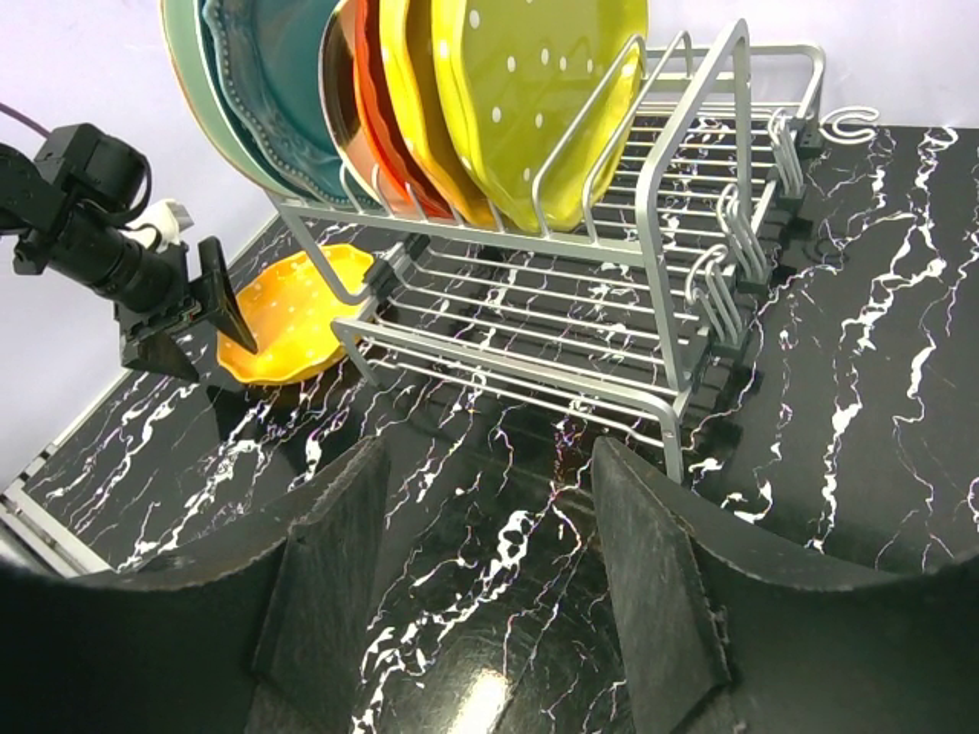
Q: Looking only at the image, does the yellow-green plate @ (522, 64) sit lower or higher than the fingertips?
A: higher
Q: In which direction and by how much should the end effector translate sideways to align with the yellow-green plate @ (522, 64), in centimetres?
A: 1.5 centimetres to the right
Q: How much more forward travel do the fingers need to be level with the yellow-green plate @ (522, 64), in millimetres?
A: 207 millimetres
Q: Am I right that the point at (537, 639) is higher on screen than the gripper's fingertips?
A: no
